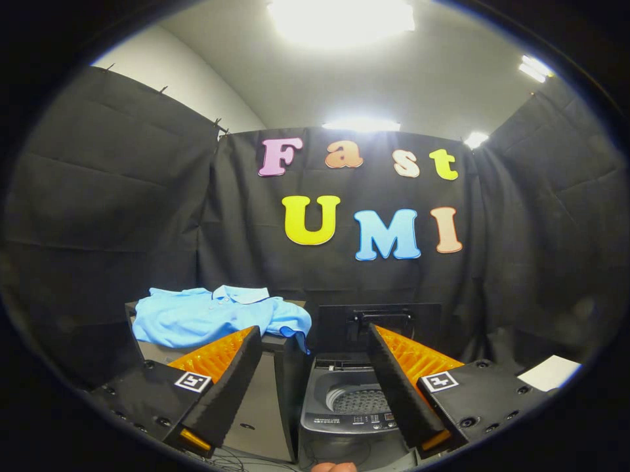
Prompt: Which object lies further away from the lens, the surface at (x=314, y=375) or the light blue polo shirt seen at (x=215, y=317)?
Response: The surface at (x=314, y=375) is the more distant one.

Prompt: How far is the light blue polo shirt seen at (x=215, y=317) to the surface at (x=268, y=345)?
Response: About 11.1 cm apart.

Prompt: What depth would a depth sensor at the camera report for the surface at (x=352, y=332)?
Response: Somewhere near 50.3 cm.

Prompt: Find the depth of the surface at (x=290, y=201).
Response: The depth is 118.5 cm.

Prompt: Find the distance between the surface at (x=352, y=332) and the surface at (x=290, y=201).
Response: Looks like 88.5 cm.

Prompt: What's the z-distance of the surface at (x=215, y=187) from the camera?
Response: Approximately 113.1 cm.

